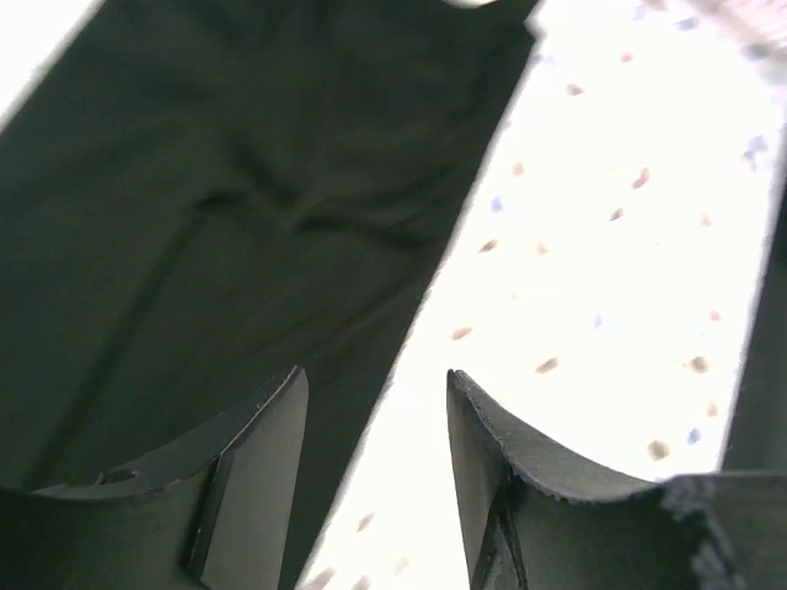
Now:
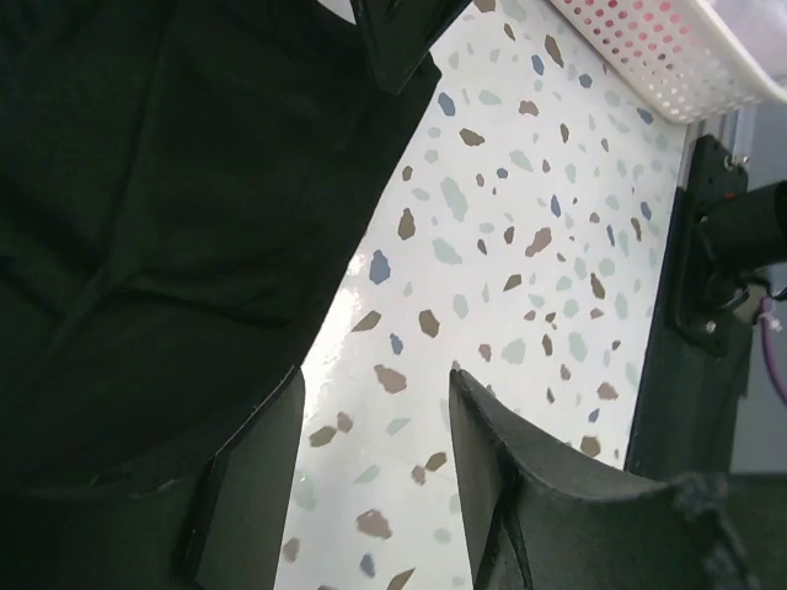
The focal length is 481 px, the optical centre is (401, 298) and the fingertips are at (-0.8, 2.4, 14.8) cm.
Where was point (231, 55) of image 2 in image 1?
[375, 41]
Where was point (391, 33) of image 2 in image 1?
[494, 10]
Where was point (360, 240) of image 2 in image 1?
[478, 177]
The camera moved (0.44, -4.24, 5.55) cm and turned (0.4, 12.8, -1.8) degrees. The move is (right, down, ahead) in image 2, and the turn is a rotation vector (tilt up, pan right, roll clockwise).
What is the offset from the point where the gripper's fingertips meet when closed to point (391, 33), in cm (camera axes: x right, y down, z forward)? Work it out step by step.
In image 1: (494, 10)
Lens distortion: too large to triangulate
Estimated depth: about 20.1 cm
Right of the camera = (x - centre x) * depth / focal length = (391 - 401) * 20.1 / 481 = -0.4 cm
Down from the camera = (y - centre y) * depth / focal length = (33 - 298) * 20.1 / 481 = -11.1 cm
From the fingertips = (right, down, depth) - fingertips = (-0.4, -11.1, 20.1) - (-0.8, 2.4, 14.8) = (0.4, -13.5, 5.3) cm
If I closed now, would that point be between the fingertips? no
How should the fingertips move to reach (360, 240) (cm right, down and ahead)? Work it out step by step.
In image 1: (478, 177)
Lens distortion: small
With the camera's turn undone = (478, 177) rotated by (-0.4, -12.8, 1.8) degrees = (373, 183)
Parallax in y = 183 - 240 = -57 px
Pixels from centre = 183 - 298 = -115 px
Depth = (focal length * move down - pixels from centre * move ahead) / parallax = (481 * (-4.24) - (-115) * 5.55) / (-57) = (-2039.44 - (-638.25)) / (-57) = -1401.19 / (-57) = 24.6 cm
Right of the camera = (x - centre x) * depth / focal length = (360 - 401) * 24.6 / 481 = -2.1 cm
Down from the camera = (y - centre y) * depth / focal length = (240 - 298) * 24.6 / 481 = -3.0 cm
From the fingertips = (right, down, depth) - fingertips = (-2.1, -3.0, 24.6) - (-0.8, 2.4, 14.8) = (-1.3, -5.4, 9.8) cm
If I closed now, would that point be between the fingertips? no
